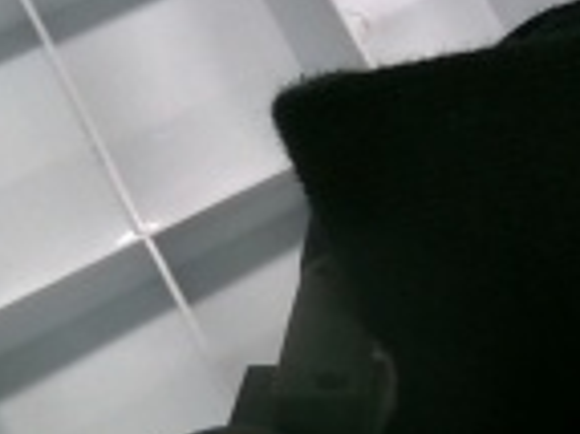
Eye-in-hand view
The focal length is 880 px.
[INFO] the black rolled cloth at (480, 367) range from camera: 8.2 centimeters
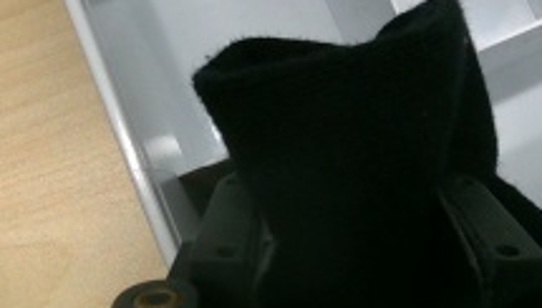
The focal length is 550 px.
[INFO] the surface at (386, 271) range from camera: 8.6 centimeters
